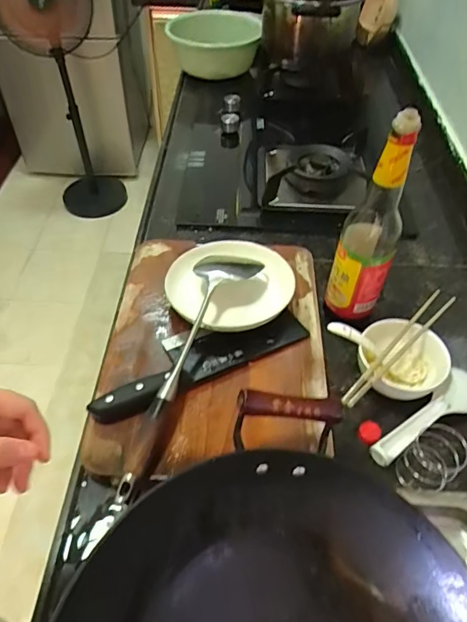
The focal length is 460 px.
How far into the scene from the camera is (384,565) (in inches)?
18.57

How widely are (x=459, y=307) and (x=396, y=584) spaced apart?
1.359ft

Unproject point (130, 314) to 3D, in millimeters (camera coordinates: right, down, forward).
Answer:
(-143, 5, 625)

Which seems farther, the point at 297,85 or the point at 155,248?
the point at 297,85

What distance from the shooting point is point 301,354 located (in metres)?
0.596

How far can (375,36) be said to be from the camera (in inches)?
50.42

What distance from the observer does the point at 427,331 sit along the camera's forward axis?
0.586 metres

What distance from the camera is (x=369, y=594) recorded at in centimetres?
37.5

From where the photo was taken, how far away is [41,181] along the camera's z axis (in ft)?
6.595

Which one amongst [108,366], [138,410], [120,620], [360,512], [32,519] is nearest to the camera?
[120,620]

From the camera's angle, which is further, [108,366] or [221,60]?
[221,60]

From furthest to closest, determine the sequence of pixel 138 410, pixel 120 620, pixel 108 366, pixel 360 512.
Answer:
1. pixel 108 366
2. pixel 138 410
3. pixel 360 512
4. pixel 120 620

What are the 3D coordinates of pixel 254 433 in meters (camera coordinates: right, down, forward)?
(0.023, 0.137, 0.502)

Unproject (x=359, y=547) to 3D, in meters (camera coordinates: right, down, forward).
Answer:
(0.134, 0.251, 0.476)

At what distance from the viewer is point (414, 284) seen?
0.733 meters

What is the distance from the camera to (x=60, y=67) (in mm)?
1548

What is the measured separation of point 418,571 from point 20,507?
111.3cm

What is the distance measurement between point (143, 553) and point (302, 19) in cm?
103.8

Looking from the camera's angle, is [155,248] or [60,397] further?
[60,397]

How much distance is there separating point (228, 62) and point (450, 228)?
2.210 feet

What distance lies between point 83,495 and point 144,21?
171.0cm

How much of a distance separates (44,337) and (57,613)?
130.2cm

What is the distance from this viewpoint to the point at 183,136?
3.555 feet
